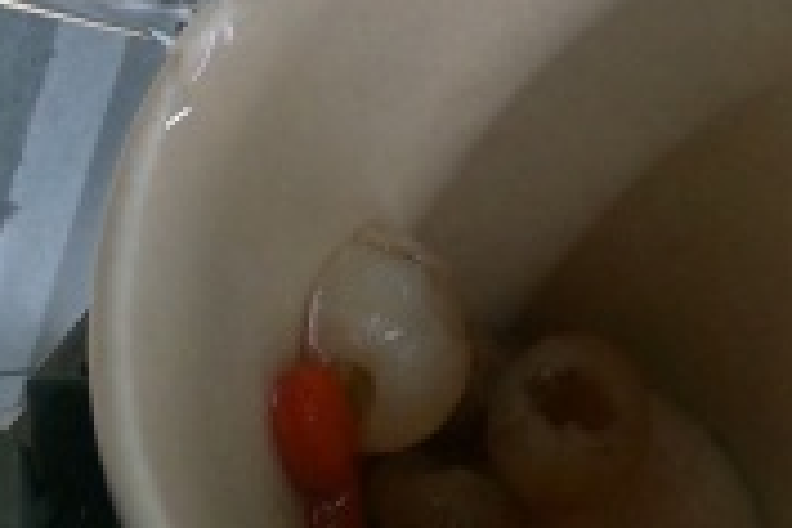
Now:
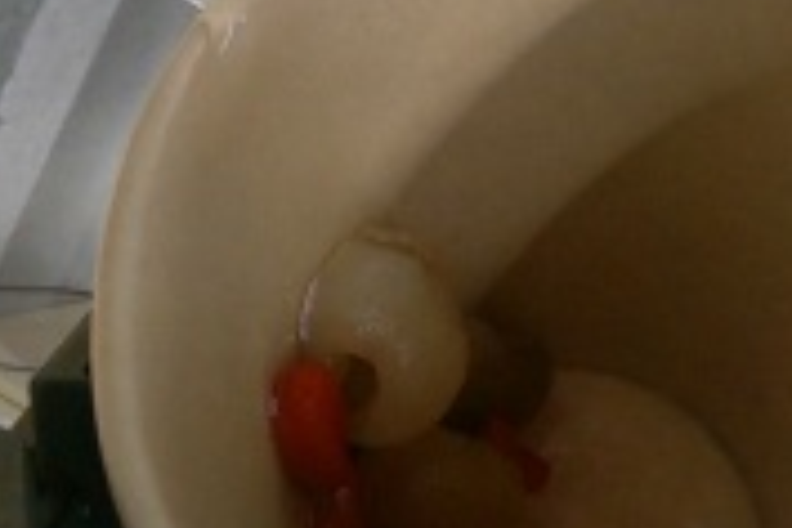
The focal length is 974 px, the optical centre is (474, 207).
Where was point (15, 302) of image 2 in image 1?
hidden
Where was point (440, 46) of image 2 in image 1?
moved
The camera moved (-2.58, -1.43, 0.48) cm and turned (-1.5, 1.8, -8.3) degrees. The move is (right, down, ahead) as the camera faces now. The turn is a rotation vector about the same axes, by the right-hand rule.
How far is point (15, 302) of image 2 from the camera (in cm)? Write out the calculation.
In image 1: hidden, so can't triangulate
Estimated depth ≈ 177.3 cm
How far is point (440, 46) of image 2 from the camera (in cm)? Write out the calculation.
In image 1: it moved, so can't triangulate
Estimated depth ≈ 10.3 cm
